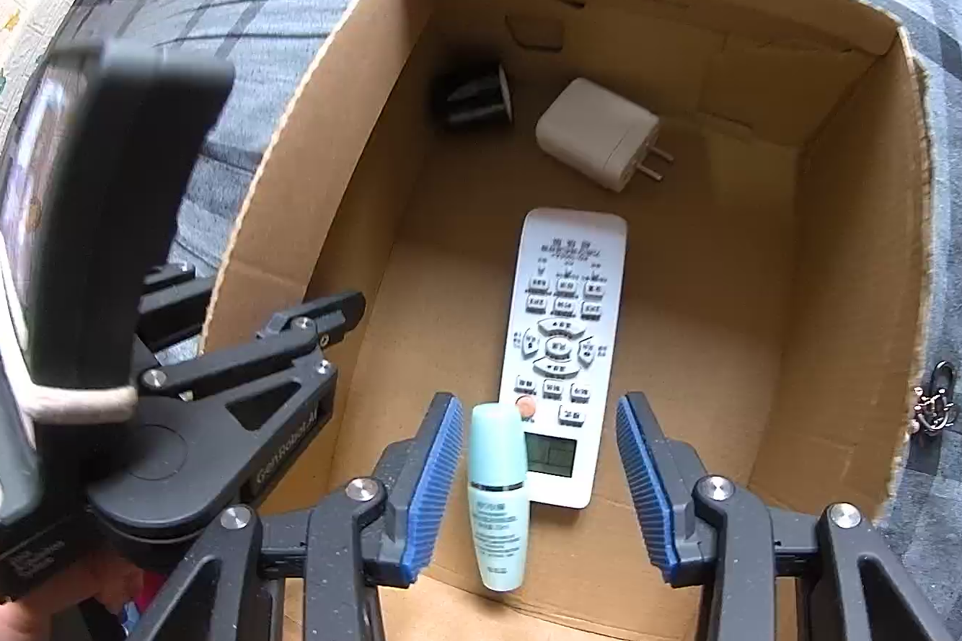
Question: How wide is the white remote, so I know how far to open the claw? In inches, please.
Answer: About 1.8 in

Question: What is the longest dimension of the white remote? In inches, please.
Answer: About 5.2 in

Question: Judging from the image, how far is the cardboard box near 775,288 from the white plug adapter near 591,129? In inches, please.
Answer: About 4.8 in

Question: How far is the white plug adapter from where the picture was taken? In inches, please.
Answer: About 8.0 in

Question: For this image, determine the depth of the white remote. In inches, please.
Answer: About 7.6 in

